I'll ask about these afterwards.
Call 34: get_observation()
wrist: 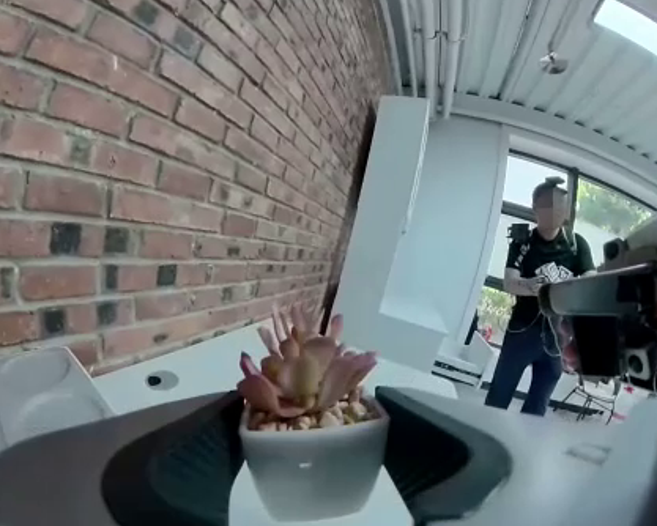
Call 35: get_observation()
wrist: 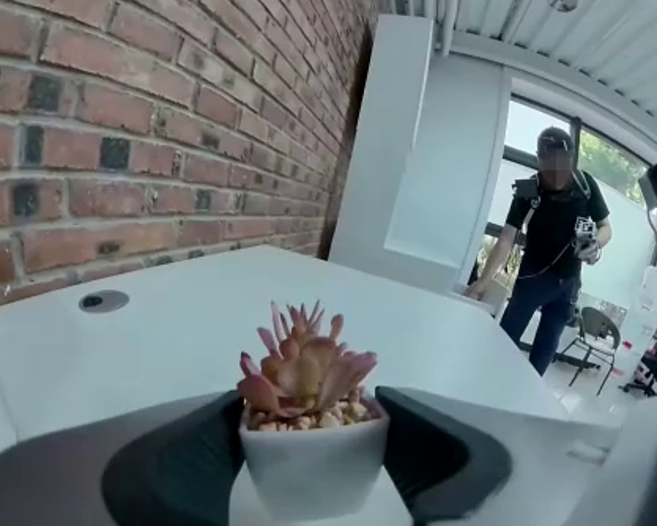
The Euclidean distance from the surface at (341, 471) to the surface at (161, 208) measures forty-one centimetres.
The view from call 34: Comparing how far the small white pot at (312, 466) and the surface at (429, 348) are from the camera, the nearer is the small white pot at (312, 466).
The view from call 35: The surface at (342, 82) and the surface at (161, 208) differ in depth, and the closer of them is the surface at (161, 208).
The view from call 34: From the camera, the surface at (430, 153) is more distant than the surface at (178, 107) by one hundred ninety-two centimetres.
